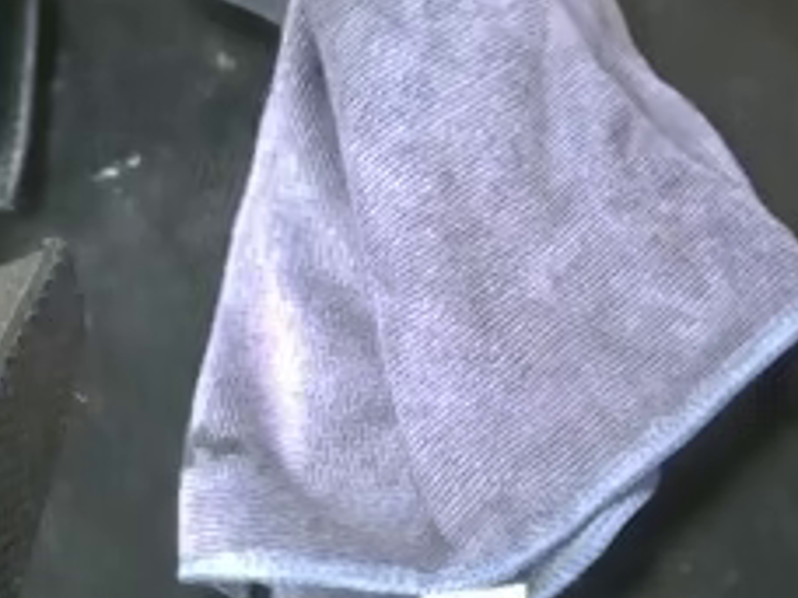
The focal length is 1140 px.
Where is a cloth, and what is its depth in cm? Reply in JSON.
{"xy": [453, 264], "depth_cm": 22.0}
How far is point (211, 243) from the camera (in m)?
0.261
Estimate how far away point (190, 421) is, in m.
0.240
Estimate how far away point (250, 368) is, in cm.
23.9
